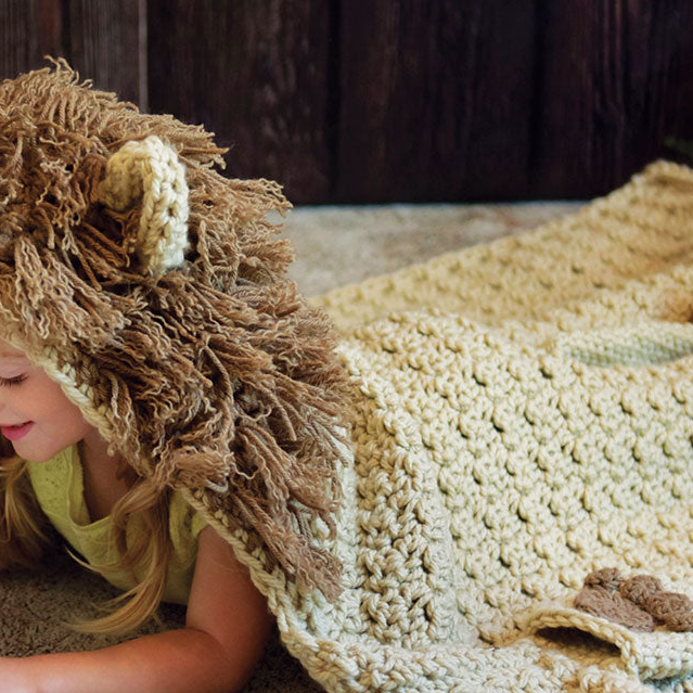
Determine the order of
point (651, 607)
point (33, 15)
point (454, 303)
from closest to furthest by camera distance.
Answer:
point (651, 607) → point (454, 303) → point (33, 15)

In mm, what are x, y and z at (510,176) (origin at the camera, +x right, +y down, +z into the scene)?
(265, -276, 2070)

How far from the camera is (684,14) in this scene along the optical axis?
2020 millimetres

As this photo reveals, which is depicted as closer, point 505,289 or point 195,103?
point 505,289

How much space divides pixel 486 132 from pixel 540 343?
88 centimetres

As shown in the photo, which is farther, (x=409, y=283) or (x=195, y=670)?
(x=409, y=283)

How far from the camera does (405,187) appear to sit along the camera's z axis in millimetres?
2067

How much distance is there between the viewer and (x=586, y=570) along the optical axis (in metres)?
1.09

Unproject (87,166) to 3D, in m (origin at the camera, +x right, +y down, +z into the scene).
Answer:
(-0.17, -0.12, 0.84)

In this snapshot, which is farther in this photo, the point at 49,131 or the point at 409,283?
the point at 409,283

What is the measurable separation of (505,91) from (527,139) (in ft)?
0.28

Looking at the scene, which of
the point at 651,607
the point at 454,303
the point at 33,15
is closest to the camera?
the point at 651,607

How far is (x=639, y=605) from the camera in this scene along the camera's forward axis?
1027 mm

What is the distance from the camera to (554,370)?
116 centimetres

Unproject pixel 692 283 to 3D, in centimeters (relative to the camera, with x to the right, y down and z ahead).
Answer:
(40, -7, 146)

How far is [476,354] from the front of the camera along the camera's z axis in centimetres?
112

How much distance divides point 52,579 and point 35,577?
0.06 ft

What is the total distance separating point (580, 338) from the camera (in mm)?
1262

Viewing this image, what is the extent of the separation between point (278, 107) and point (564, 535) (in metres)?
1.08

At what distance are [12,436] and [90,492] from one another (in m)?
0.15

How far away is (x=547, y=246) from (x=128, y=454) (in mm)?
967

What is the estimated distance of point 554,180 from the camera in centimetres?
208

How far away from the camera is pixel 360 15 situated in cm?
197
